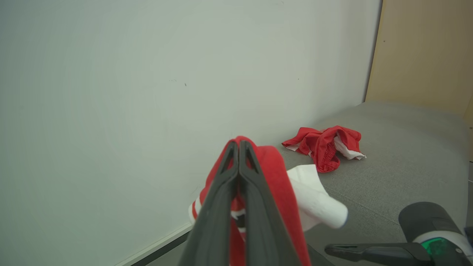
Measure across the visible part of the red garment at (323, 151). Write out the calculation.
True size ≈ 12.0 cm
Opposite edges: (322, 130), (325, 172)
Apparent size = √((325 - 322)² + (172 - 130)²) = 42 px
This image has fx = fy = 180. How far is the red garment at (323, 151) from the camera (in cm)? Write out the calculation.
Depth = focal length × true size / apparent size = 180 × 12.0 / 42 = 51.4 cm
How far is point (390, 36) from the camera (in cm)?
107.0
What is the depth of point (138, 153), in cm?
51.1
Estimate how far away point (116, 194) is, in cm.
50.3
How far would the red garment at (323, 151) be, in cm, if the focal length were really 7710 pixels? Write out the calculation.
Depth = focal length × true size / apparent size = 7710 × 12.0 / 42 = 2202.9 cm
